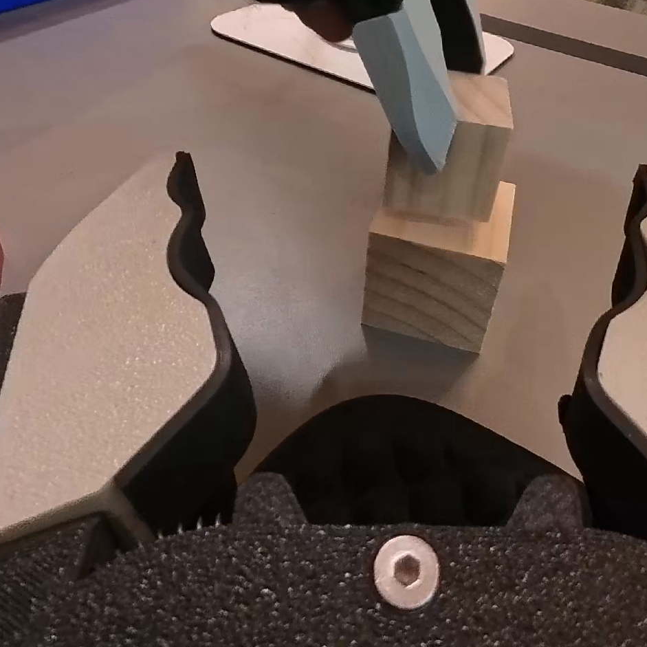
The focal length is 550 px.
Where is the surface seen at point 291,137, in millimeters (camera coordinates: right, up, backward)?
(-18, 115, -328)

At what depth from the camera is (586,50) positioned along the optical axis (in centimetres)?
44.1

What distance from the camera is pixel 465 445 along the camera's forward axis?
0.591ft

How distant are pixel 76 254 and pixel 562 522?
0.081 meters

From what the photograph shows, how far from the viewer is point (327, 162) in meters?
0.310

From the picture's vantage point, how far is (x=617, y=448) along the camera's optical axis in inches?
2.69

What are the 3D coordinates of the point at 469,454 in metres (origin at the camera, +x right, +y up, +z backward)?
(0.046, -0.037, -0.178)

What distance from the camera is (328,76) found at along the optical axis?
1.253 feet

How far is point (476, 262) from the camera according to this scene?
0.616 feet

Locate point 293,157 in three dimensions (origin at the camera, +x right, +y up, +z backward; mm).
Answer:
(-16, 98, -313)

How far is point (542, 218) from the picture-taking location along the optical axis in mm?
279

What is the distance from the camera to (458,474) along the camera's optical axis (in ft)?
0.574

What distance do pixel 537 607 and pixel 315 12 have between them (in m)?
0.142

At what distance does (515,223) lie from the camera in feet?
0.905
